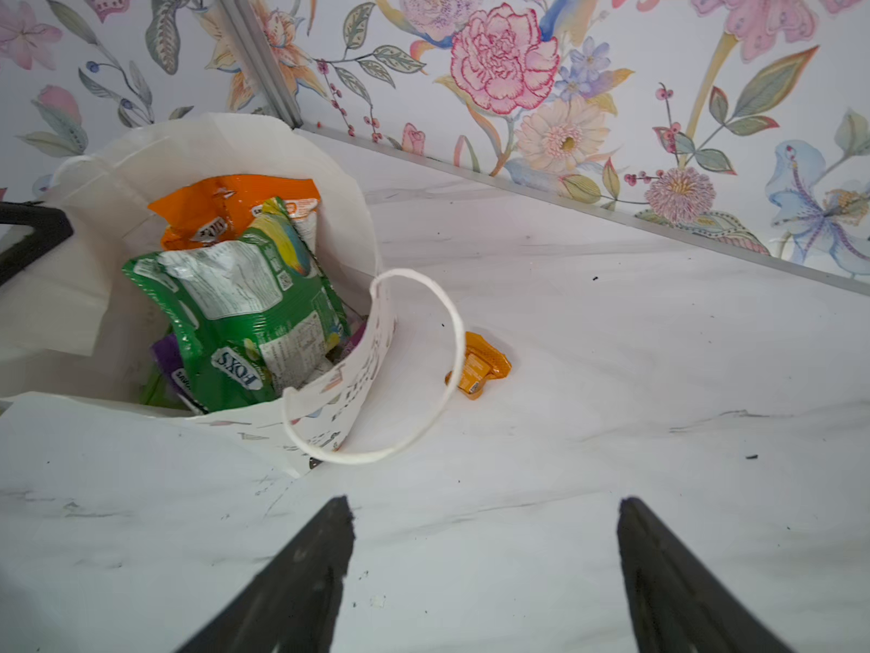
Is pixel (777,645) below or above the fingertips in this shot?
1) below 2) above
1
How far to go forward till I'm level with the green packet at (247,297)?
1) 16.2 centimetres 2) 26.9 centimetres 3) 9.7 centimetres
1
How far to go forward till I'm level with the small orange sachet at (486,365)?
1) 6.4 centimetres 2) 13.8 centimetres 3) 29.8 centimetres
3
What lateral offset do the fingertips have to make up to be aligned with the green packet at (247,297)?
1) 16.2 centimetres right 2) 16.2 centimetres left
2
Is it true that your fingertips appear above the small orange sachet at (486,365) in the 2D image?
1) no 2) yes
1
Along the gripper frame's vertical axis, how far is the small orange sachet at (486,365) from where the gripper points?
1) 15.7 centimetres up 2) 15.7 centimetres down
2
